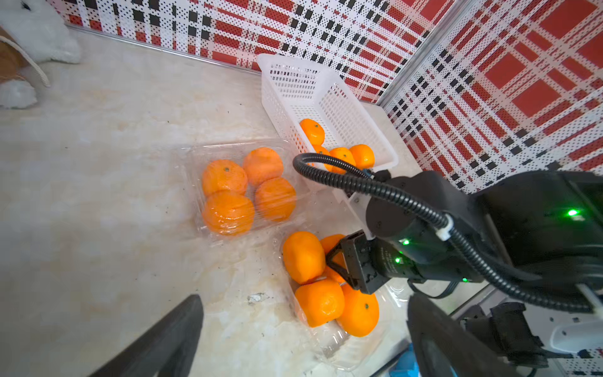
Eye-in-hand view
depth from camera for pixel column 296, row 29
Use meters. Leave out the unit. 0.621
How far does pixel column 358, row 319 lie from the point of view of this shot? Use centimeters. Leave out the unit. 32.0
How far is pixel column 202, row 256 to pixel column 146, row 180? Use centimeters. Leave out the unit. 14.6
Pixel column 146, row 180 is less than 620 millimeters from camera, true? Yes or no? yes
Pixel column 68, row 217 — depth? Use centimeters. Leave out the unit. 26.9
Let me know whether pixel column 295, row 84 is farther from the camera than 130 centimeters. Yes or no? no
